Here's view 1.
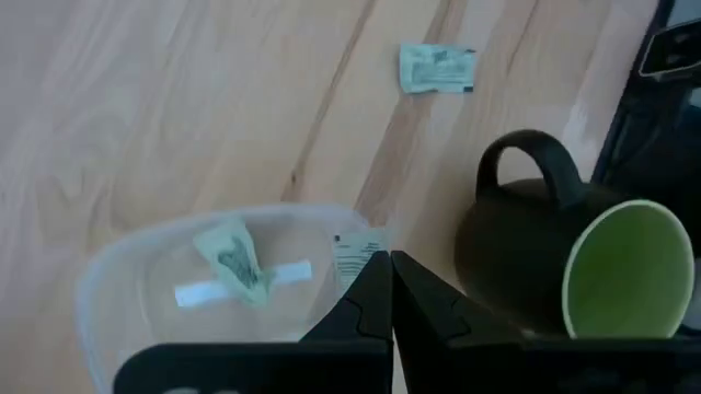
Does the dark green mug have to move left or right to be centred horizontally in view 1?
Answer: left
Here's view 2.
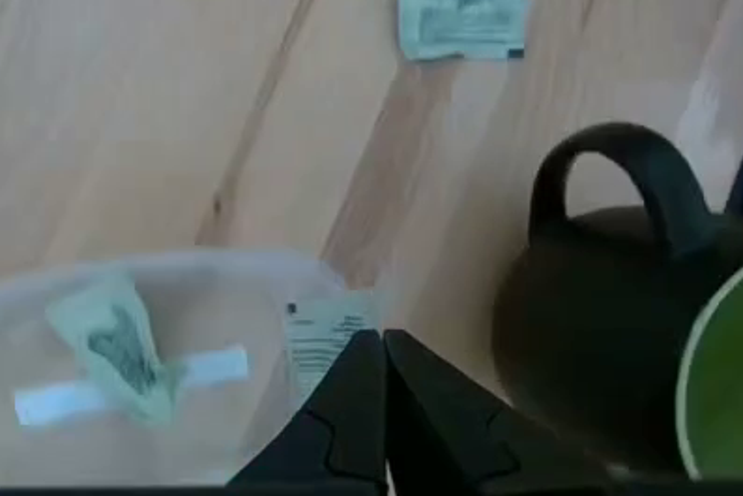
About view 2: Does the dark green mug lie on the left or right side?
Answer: right
